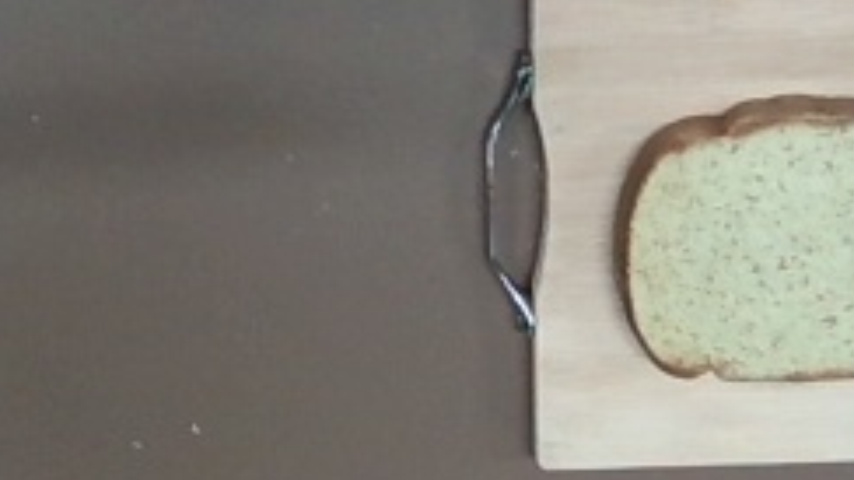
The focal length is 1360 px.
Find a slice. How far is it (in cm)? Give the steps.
Position in the image: (810, 236)
Edge pixels: (808, 96), (820, 376)
Size in pixels = √((820 − 808)² + (376 − 96)²) = 280 px
Physical size ≈ 11.2 cm
Distance from the camera = focal length × physical size ÷ size in pixels = 1360 × 11.2 ÷ 280 = 54.4 cm
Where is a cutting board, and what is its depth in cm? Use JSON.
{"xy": [677, 1], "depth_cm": 50.1}
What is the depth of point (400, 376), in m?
0.56
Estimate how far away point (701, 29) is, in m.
0.50
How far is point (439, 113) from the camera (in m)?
0.52
